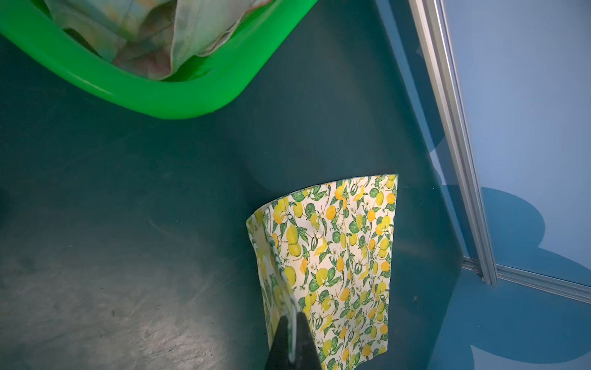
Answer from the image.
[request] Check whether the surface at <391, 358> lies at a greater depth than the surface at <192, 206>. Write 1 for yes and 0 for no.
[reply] 1
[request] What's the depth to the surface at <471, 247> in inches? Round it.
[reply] 29 in.
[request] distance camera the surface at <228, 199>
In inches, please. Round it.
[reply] 9 in.
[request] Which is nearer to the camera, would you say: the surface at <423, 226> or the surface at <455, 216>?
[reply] The surface at <423, 226>.
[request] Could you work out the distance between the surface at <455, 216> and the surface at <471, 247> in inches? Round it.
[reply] 7 in.
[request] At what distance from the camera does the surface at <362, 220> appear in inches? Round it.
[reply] 14 in.
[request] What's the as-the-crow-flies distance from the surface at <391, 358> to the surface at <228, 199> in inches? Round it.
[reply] 22 in.
